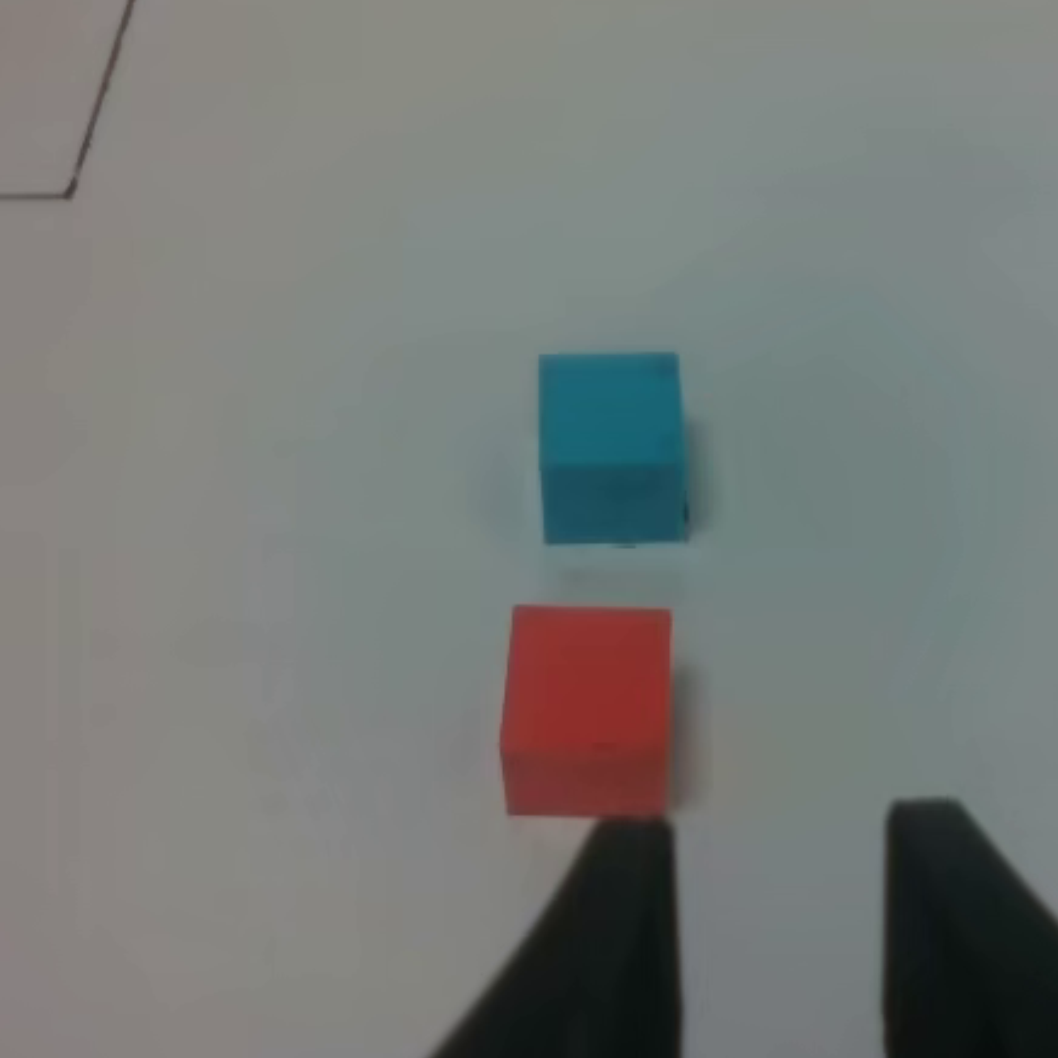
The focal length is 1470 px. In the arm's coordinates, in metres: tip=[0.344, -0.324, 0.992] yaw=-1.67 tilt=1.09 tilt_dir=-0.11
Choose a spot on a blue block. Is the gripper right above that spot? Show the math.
Blue block: pixel (612, 430)
Spot straight below the gripper: below the image
Gap right in the image ≈ -0.017 m
Gap up in the image ≈ 0.225 m
Image right, in the arm's axes = (cos(yaw), sin(yaw)) = (cos(-1.67), sin(-1.67)) = (-0.099, -0.995)
Image up, in the arm's axes = (-sin(yaw), cos(yaw)) = (0.995, -0.099)
Move = gap right · image right + gap up · image up = -0.017 · (-0.099, -0.995) + 0.225 · (0.995, -0.099) = (0.226, -0.005) m
New position = tip + move = (0.344, -0.324) + (0.226, -0.005) = (0.570, -0.329) m
Distance to move = √(0.226² + (-0.005)²) = 0.226 m
Lined up (within 0.02 m)? 0.226 ≥ 0.02, so no
